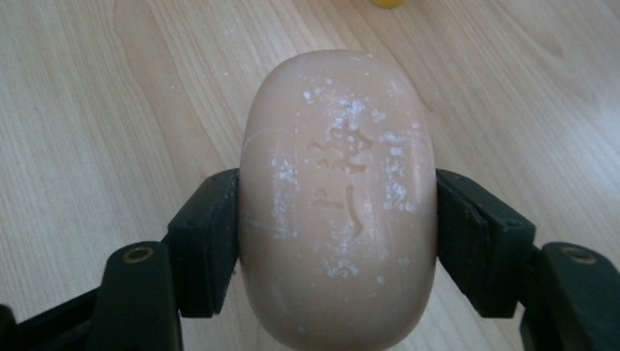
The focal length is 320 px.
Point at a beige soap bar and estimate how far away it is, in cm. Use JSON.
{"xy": [338, 192], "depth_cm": 7.2}
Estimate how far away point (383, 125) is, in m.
0.08
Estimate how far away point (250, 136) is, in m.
0.08
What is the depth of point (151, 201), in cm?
15.5
